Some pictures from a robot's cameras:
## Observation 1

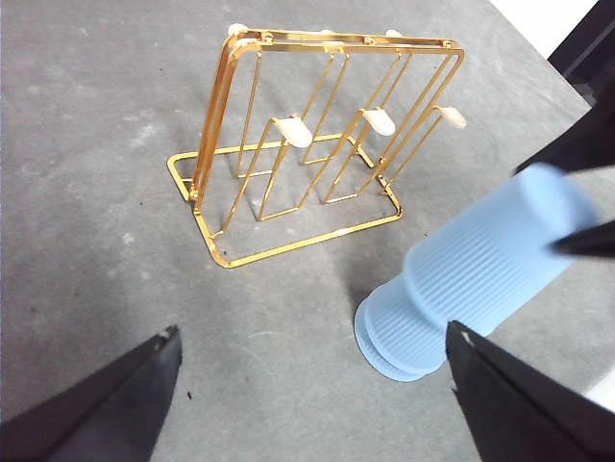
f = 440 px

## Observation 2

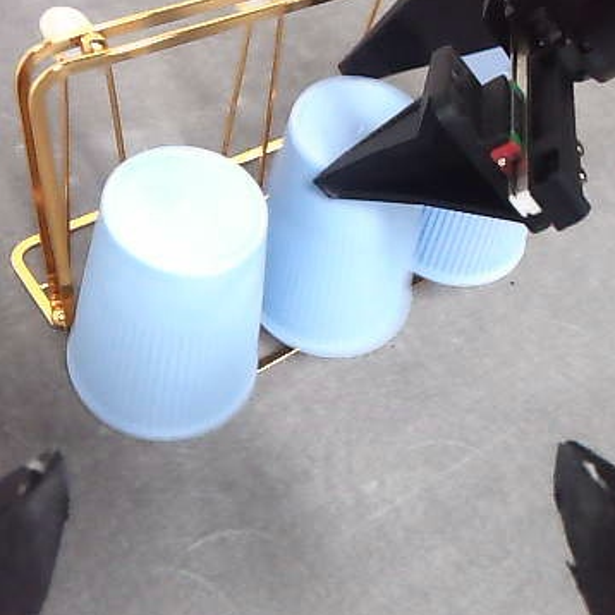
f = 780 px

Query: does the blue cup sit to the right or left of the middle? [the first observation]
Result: Right
